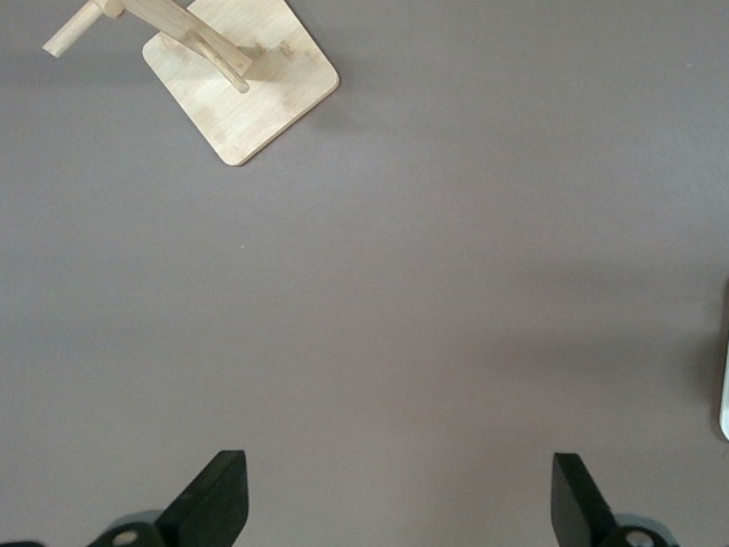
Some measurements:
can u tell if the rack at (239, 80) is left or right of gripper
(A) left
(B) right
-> (A)
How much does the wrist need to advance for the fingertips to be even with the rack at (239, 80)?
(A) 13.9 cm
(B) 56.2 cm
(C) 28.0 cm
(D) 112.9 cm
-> (C)
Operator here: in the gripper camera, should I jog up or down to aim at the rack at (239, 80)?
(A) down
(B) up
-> (B)
